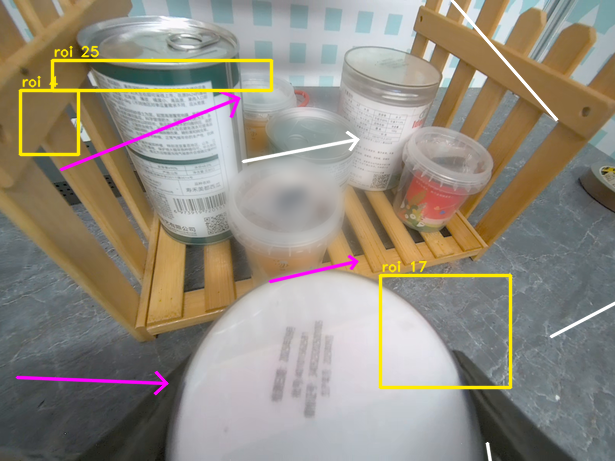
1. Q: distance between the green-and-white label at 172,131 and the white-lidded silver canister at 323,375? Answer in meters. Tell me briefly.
About 0.129m.
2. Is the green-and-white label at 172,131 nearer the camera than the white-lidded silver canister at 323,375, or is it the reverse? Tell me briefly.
Closer: the white-lidded silver canister
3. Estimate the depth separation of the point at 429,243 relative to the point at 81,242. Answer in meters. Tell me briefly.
Roughly 0.109m farther from the camera.
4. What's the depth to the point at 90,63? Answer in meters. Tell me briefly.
Around 0.120m.
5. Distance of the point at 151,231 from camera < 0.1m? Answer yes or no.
No
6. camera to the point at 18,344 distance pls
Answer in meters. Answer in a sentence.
It's roughly 0.173m from the lens.
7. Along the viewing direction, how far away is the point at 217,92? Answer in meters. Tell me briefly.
0.133m from the camera.
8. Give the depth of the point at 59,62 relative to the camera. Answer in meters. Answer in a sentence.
The depth is 0.110m.
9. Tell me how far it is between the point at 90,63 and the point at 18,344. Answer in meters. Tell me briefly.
About 0.169m.
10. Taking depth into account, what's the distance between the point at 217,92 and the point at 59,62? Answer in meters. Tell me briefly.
About 0.061m.
